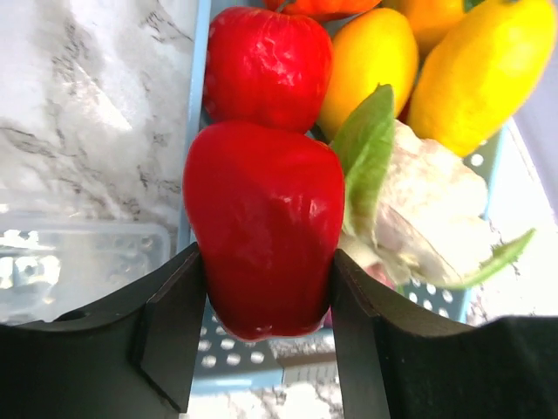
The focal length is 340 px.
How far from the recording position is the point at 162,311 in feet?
0.30

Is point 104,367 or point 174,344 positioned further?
point 174,344

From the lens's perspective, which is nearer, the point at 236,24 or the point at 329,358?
the point at 236,24

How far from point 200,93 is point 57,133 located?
0.11 metres

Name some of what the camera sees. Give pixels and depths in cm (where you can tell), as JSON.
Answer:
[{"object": "red fruit", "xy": [266, 65], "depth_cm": 16.9}, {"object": "orange-yellow fruit", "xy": [370, 60], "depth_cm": 20.4}, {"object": "yellow fruit", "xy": [479, 65], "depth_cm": 17.9}, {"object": "blue lattice basket", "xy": [195, 131]}, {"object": "glossy red pepper", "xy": [261, 219], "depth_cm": 11.6}]

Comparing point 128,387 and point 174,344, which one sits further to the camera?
point 174,344

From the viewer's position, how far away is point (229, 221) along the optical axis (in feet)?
0.39

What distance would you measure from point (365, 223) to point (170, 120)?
0.15 meters

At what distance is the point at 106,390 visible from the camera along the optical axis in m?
0.07

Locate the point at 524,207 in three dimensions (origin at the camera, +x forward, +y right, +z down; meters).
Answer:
(0.387, 0.279, -0.007)

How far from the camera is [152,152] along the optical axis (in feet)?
0.75

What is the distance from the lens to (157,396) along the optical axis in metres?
0.09

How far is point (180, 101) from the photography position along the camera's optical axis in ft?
0.75

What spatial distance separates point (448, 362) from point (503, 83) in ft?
0.59

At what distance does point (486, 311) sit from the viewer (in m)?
0.40

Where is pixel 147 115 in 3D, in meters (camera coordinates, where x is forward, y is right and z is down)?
(0.223, -0.088, -0.064)

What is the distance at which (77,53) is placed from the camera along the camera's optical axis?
0.20 metres

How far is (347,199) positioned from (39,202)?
18.6 cm
